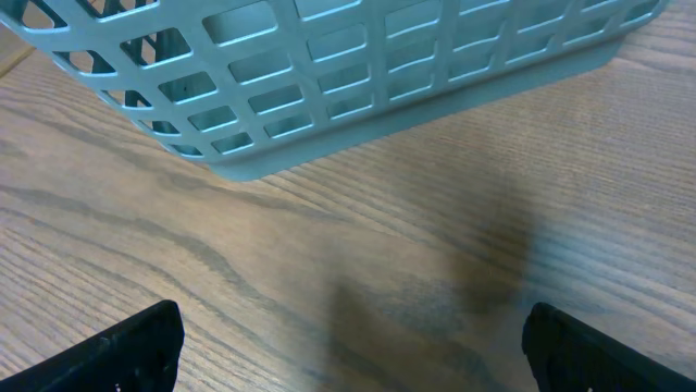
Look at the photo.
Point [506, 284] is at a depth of 19 cm.
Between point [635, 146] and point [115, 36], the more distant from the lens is point [635, 146].
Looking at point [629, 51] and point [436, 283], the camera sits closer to point [436, 283].
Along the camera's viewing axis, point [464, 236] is 20 cm out.
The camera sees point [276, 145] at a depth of 21 cm.
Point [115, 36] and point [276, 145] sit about 10 cm from each other.
